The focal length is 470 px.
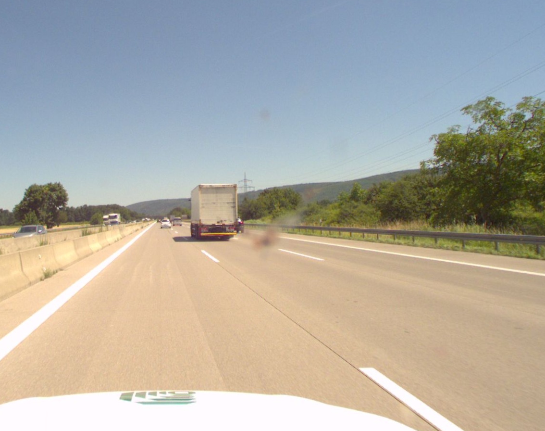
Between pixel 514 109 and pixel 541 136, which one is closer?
pixel 541 136

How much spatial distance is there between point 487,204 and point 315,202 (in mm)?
37620

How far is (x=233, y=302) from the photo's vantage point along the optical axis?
8.49m

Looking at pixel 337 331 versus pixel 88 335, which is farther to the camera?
pixel 337 331

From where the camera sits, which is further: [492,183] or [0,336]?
[492,183]

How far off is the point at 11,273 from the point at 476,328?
27.9 ft

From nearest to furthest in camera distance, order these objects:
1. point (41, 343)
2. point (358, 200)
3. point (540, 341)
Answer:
point (41, 343), point (540, 341), point (358, 200)

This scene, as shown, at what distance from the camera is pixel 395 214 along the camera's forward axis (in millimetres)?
49250

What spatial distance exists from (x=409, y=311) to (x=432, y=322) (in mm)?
768

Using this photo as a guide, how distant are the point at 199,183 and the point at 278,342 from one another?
2545cm

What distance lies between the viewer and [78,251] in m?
17.1

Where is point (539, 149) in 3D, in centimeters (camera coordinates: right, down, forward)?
(1354, -349, 2952)

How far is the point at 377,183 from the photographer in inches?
2364

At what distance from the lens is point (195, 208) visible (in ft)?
113

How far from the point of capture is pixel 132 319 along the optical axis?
6793 mm

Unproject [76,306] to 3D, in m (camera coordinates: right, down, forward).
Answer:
(-3.46, 1.59, 7.66)

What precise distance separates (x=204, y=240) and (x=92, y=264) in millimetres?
15184

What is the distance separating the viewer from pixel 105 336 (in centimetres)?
578

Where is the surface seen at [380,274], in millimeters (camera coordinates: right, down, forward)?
(2547, 1501, 13138)

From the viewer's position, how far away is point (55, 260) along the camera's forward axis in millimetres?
13331

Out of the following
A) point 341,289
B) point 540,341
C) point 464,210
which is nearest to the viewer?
point 540,341

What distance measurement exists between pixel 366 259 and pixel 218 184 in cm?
1470

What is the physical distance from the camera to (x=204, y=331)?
627 cm
